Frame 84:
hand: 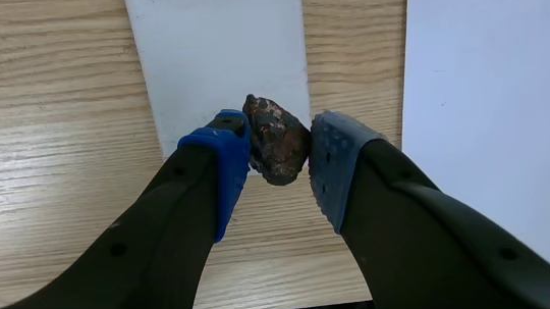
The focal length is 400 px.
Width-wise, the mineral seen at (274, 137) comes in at 2.0 cm.
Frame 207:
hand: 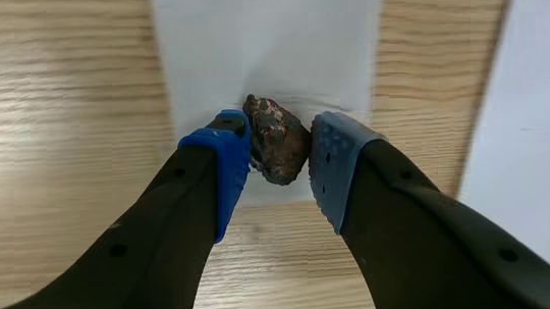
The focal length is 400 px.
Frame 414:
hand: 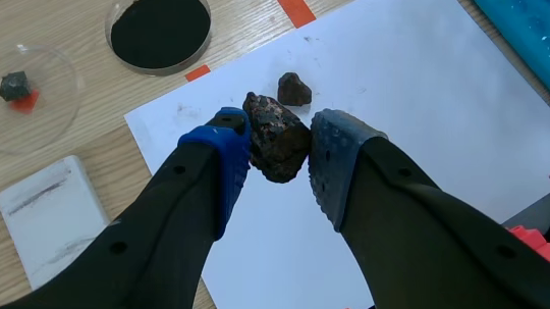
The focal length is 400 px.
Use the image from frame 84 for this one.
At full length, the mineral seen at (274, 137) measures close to 2.9 cm.
